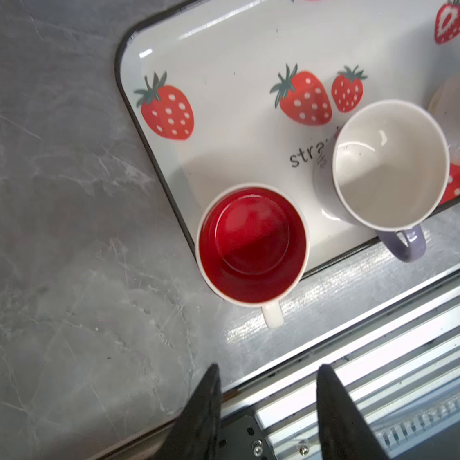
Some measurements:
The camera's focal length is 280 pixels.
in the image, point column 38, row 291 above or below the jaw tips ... above
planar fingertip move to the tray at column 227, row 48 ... 3.8 cm to the left, 11.1 cm up
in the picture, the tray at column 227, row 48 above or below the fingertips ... above
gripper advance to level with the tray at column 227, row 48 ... 25.1 cm
